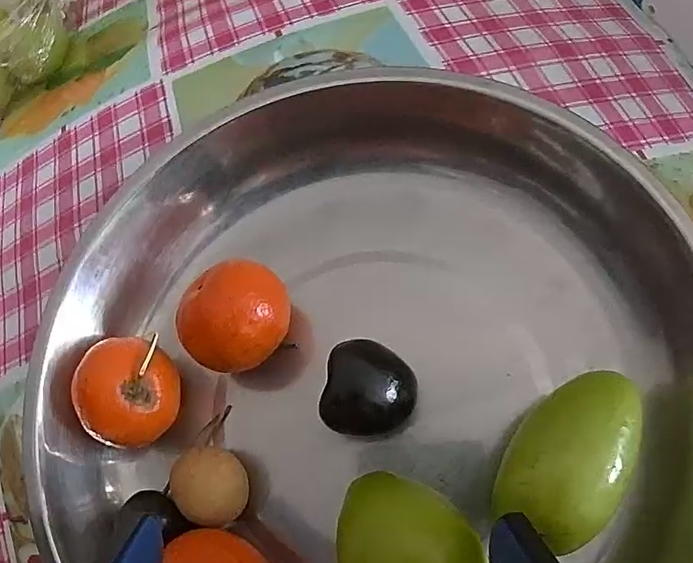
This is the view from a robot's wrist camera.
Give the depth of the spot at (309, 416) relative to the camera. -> 160 mm.
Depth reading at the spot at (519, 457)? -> 121 mm.
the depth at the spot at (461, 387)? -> 156 mm.
